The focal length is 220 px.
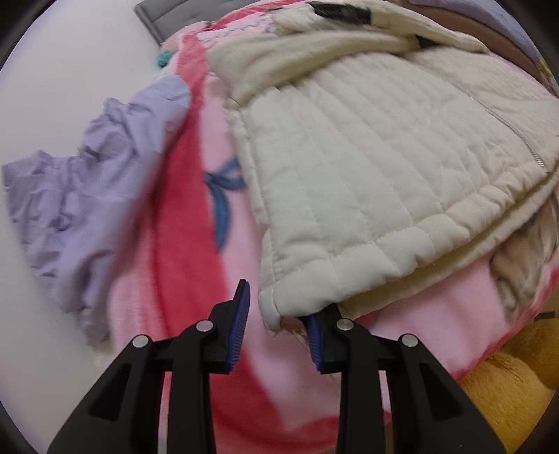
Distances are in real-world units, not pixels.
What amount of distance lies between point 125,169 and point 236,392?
0.238m

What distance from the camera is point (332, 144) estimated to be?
0.146 m

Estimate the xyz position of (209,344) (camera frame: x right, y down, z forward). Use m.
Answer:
(-0.024, 0.040, 0.068)

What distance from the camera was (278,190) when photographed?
135mm

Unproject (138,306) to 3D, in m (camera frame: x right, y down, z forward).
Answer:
(-0.130, 0.067, 0.166)

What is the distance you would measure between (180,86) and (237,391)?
0.475 m

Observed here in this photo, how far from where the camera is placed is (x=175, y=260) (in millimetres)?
186

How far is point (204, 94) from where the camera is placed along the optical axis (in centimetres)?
31.5

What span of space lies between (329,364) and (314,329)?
17mm

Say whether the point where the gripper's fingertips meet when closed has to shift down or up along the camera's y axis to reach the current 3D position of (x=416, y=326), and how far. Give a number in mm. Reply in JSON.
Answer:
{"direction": "down", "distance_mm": 26}

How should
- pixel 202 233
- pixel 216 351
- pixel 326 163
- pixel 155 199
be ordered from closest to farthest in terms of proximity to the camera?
1. pixel 216 351
2. pixel 326 163
3. pixel 202 233
4. pixel 155 199

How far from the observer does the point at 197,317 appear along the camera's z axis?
0.157 m

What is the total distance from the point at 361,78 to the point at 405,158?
0.125m

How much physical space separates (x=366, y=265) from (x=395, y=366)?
0.150ft

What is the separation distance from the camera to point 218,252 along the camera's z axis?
0.580ft

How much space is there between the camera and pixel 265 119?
17.6cm

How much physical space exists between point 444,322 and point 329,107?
196mm

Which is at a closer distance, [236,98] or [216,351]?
[216,351]

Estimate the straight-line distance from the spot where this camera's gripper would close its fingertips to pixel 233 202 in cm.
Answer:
9.7

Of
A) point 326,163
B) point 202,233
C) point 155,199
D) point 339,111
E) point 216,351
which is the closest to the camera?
point 216,351

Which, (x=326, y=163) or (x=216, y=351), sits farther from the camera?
(x=326, y=163)

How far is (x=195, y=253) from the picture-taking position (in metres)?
0.183

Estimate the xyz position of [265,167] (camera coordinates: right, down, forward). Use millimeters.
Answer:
(-8, -49, 152)

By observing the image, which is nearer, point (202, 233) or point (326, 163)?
point (326, 163)

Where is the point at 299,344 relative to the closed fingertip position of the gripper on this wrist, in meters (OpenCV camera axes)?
(0.016, 0.040, 0.003)

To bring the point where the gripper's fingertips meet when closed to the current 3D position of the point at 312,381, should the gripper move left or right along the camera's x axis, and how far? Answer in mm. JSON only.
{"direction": "right", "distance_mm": 25}

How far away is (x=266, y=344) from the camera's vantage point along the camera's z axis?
13.8 centimetres
